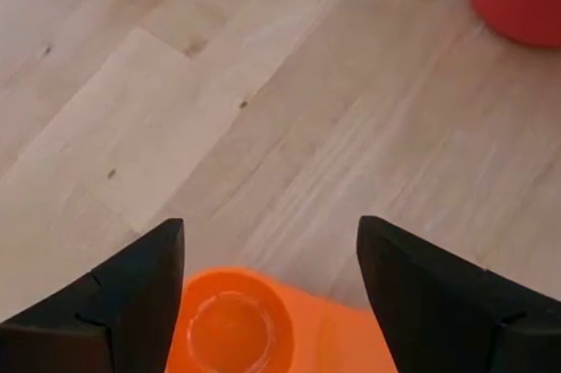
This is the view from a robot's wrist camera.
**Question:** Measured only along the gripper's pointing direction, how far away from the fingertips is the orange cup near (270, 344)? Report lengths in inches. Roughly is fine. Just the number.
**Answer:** 2

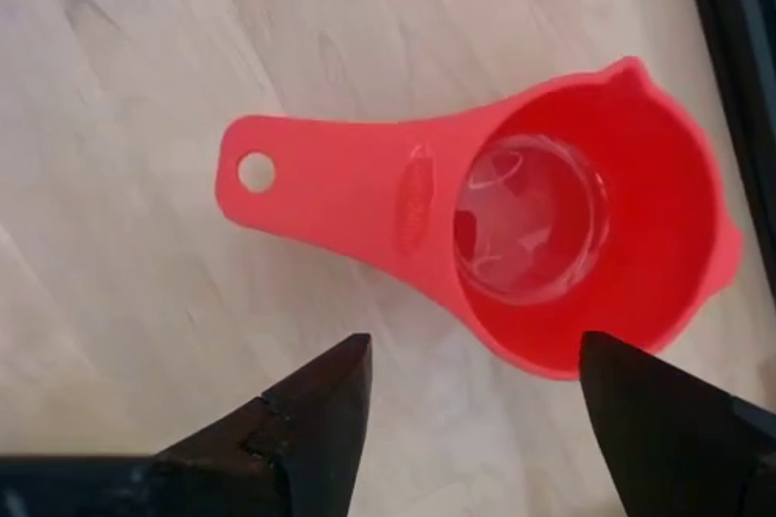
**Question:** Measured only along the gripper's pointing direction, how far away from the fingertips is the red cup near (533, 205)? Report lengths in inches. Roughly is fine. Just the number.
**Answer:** 3

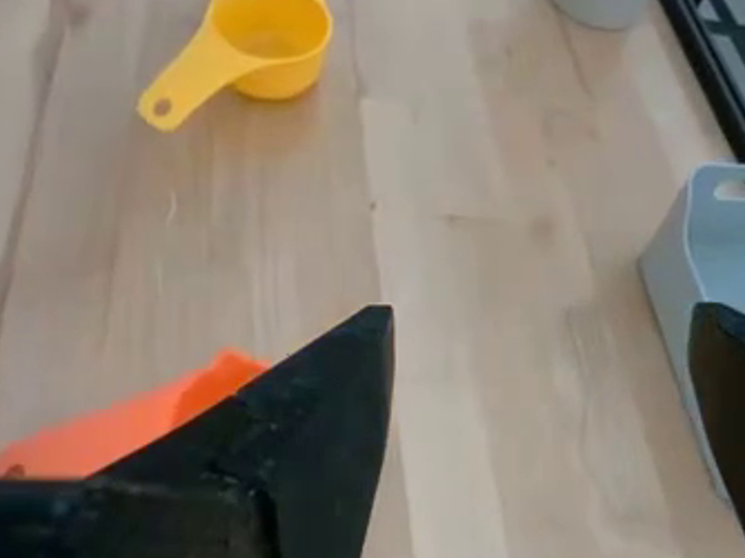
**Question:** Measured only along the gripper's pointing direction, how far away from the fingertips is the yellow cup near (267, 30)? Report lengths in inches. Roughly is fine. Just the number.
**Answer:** 16

